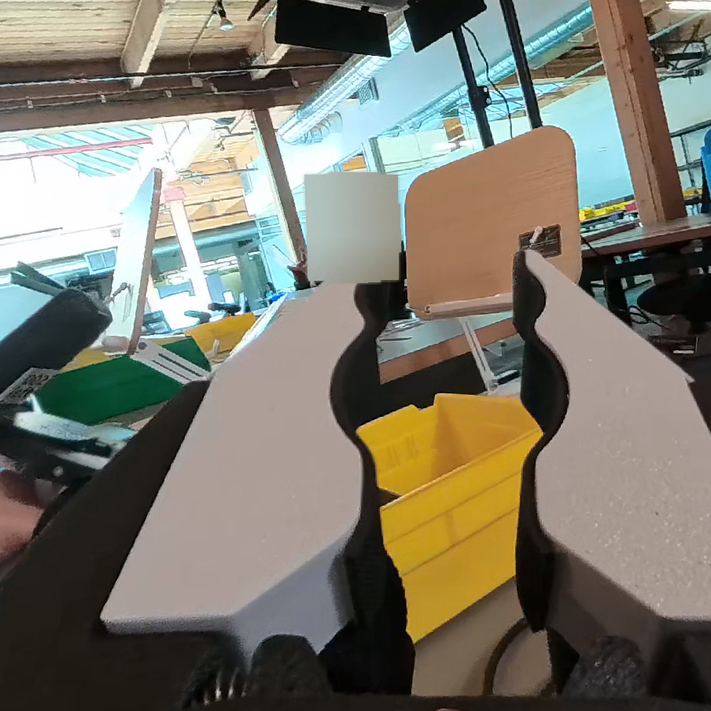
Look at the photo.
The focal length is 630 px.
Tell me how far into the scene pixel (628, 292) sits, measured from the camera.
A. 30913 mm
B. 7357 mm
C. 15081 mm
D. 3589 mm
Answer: D
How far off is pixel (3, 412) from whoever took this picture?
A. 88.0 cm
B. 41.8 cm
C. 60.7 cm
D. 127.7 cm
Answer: B
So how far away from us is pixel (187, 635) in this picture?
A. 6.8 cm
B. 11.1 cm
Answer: A
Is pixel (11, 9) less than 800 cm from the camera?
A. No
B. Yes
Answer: B
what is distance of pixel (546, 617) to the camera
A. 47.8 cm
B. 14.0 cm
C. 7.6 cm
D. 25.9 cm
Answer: C
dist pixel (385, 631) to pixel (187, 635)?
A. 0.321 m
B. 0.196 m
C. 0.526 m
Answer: A
